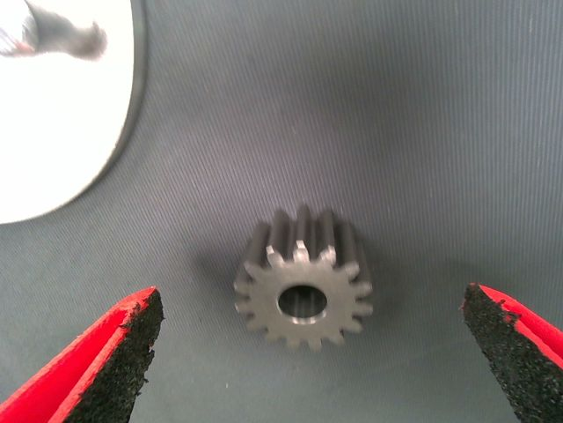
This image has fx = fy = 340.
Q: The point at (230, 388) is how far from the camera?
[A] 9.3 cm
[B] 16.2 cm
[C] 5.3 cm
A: [B]
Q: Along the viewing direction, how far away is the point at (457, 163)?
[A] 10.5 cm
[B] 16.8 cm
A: [A]
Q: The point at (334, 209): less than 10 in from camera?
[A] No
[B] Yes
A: [B]
